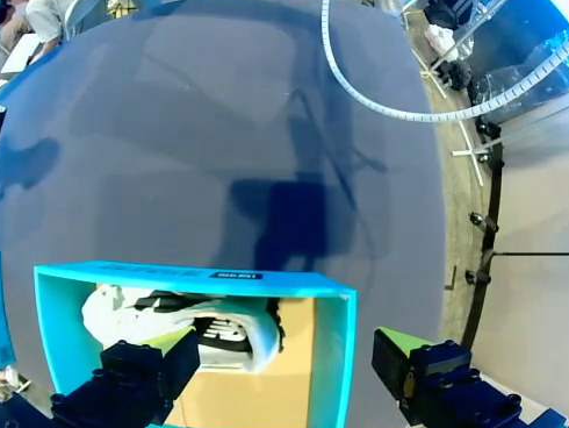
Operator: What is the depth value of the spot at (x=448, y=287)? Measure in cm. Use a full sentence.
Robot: The estimated depth of the spot at (x=448, y=287) from the camera is 117.3 cm.
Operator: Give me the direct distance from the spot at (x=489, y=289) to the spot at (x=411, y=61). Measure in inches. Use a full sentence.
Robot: The segment joining the spot at (x=489, y=289) and the spot at (x=411, y=61) has a length of 54.2 in.
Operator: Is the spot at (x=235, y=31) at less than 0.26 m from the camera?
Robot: no
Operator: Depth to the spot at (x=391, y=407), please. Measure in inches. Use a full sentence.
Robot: In this image, the depth of the spot at (x=391, y=407) is roughly 12.4 in.
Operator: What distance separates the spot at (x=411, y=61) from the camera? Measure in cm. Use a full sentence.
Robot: The spot at (x=411, y=61) appears at a camera distance of 42.5 cm.
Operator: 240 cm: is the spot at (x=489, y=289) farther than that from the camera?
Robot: no
